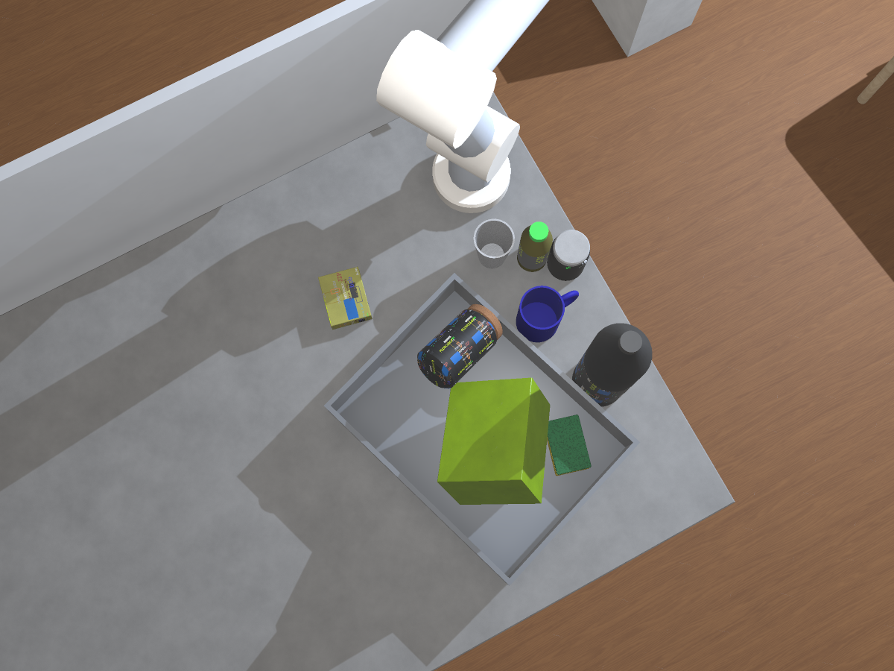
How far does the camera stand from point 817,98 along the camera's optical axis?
2773 mm

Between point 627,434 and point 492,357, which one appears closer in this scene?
point 627,434

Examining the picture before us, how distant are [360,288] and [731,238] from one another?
4.556ft

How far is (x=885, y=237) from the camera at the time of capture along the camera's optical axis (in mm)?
2685

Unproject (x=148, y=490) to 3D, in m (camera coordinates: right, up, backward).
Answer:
(-0.485, -0.253, -1.615)

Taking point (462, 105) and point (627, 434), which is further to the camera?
point (627, 434)

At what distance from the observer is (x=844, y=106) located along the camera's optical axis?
2.767 meters

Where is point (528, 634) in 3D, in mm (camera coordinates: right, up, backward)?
(203, -742, -2470)

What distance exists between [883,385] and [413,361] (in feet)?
5.006

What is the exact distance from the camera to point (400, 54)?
1177 millimetres

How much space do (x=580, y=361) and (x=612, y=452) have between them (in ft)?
0.577

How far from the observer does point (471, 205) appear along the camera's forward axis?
1.681 m

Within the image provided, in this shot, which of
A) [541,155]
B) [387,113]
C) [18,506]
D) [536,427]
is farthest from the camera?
[541,155]

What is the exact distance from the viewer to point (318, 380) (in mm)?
1653

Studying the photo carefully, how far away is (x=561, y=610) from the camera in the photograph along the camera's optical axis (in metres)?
2.482

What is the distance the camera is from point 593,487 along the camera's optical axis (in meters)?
1.537

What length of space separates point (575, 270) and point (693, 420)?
1.102 m
